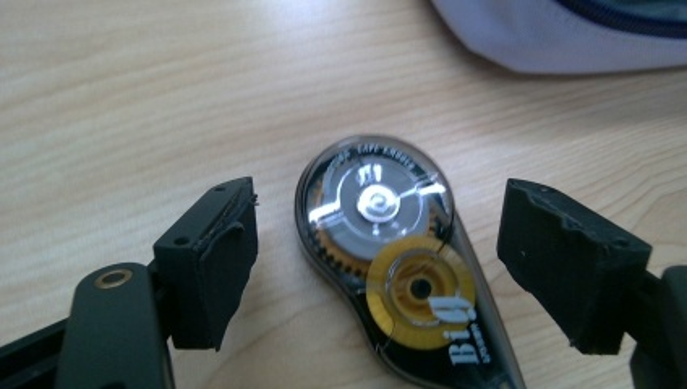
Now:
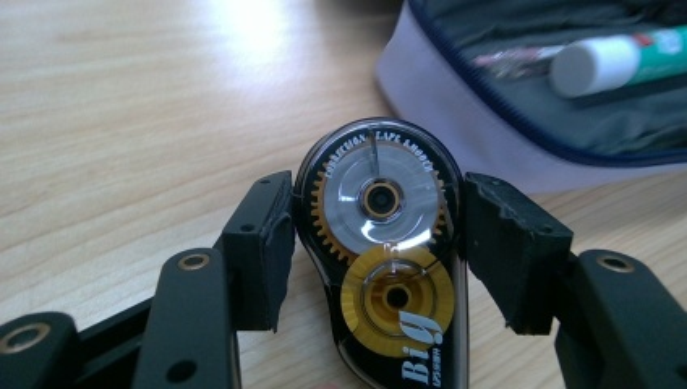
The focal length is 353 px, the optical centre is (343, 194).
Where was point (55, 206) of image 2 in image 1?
[112, 56]
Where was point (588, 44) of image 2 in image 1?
out of view
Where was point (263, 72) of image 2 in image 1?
out of view
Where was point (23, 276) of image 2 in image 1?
[88, 107]
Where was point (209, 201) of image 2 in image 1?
[245, 63]
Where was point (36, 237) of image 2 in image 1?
[97, 79]
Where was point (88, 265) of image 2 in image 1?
[140, 103]
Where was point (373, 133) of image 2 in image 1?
moved
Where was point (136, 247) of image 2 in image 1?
[180, 93]
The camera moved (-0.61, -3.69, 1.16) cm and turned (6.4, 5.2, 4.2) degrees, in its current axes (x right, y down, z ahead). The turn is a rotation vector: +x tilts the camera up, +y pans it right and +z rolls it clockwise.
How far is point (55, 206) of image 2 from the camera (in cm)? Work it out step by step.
Same point in image 1: (112, 56)
Lens distortion: small
Corrected for the turn = (112, 56) rotated by (-6.4, -5.2, -4.2) degrees = (64, 111)
Parallax in y = 111 - 206 = -95 px
Pixels from centre = 111 - 194 = -83 px
Depth = (focal length * move down - pixels from centre * move ahead) / parallax = (353 * (-3.69) - (-83) * 1.16) / (-95) = (-1302.57 - (-96.28)) / (-95) = -1206.29 / (-95) = 12.7 cm
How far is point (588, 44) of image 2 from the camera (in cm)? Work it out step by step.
Same point in image 1: out of view, so can't triangulate
Depth by eye ≈ 16.3 cm
